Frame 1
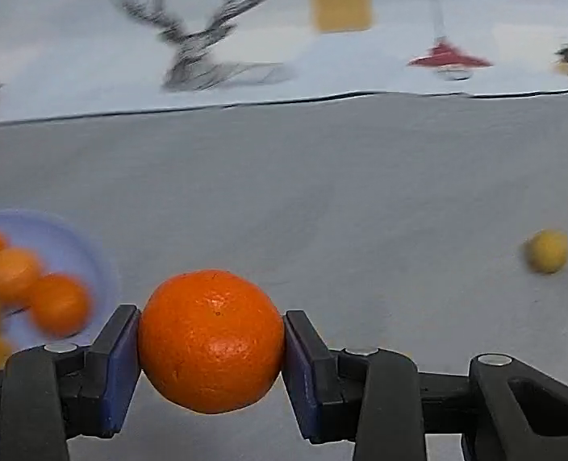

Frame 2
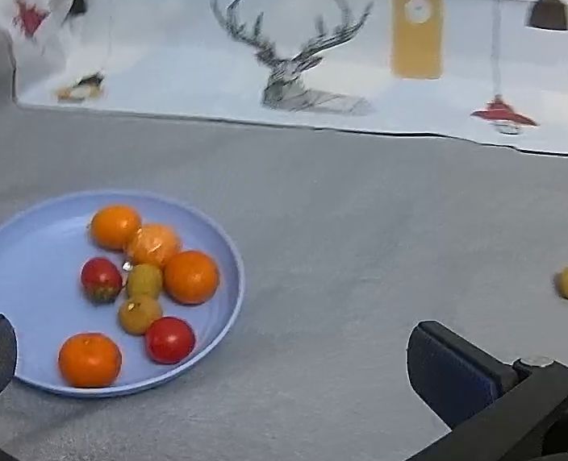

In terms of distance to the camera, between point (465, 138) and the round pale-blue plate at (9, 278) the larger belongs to point (465, 138).
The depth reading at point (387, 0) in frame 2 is sixty-seven centimetres.
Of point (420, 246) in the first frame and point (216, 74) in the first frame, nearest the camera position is point (420, 246) in the first frame.
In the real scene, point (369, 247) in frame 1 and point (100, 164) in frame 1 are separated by twenty-three centimetres, point to point.
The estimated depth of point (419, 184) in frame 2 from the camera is fifty-five centimetres.
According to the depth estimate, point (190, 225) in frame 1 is forty-one centimetres from the camera.
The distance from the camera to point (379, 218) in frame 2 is fifty-one centimetres.
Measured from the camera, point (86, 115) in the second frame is sixty-one centimetres away.
